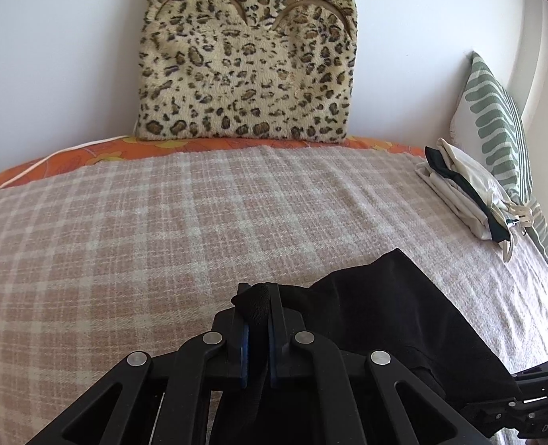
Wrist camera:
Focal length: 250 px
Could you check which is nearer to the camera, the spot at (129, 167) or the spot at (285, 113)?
The spot at (129, 167)
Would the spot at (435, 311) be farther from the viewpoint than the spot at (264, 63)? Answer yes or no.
No
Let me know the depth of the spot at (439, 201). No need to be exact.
About 36 centimeters
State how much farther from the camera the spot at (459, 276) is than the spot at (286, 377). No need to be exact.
About 17 centimeters
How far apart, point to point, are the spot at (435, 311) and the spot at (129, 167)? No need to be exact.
About 37 centimeters
